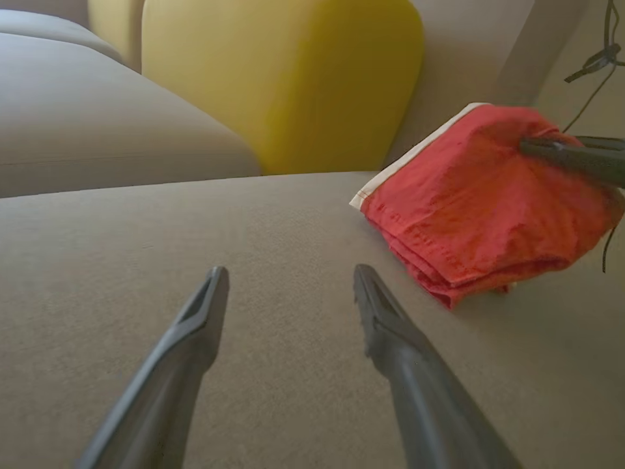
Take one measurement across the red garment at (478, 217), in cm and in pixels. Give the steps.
True span: about 17.3 cm
Endpoints: (410, 272), (576, 140)
Span in pixels = sqrt((576 - 410)^2 + (272 - 140)^2) = 212 px
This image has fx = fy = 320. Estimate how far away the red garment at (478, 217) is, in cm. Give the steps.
Depth = focal length * true span / span in pixels = 320 * 17.3 / 212 = 26.1 cm
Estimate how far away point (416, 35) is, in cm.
68.2
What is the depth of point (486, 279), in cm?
25.7
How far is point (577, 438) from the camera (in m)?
0.192
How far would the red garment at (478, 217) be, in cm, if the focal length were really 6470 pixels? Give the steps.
Depth = focal length * true span / span in pixels = 6470 * 17.3 / 212 = 528.0 cm
